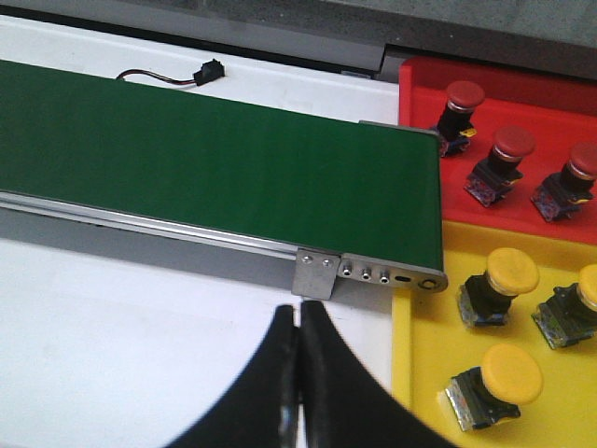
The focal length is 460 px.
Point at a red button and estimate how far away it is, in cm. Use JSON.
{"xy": [465, 93], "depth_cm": 46.1}
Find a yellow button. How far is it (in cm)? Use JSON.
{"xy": [510, 373], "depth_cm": 28.8}
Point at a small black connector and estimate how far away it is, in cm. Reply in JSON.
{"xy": [212, 70], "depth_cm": 55.9}
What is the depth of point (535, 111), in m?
0.576
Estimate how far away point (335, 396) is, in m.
0.073
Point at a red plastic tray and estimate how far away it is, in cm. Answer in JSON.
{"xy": [556, 107], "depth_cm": 57.8}
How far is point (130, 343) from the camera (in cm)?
36.0
